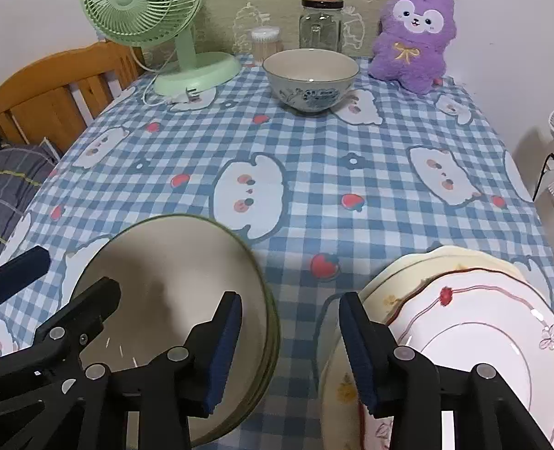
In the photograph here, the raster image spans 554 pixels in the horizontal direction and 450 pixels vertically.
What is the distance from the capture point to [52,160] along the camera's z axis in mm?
737

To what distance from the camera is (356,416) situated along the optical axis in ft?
0.407

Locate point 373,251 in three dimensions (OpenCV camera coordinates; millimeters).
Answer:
(84, 23, 234)

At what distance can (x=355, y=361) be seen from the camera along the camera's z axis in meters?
0.081

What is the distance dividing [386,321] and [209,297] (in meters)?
0.106

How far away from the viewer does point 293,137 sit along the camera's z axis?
0.335 meters

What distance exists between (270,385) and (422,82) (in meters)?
0.487

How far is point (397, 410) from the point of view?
0.055 m

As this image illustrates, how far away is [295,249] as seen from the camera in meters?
0.241

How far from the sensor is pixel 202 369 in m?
0.070

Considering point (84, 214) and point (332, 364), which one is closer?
point (332, 364)

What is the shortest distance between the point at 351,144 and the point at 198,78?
0.959 ft

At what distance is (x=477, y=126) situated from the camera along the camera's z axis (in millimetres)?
342

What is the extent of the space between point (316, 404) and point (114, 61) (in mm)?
748

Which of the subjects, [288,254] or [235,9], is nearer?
[288,254]

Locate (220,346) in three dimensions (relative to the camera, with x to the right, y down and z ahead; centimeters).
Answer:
(-1.8, 3.7, 8.1)
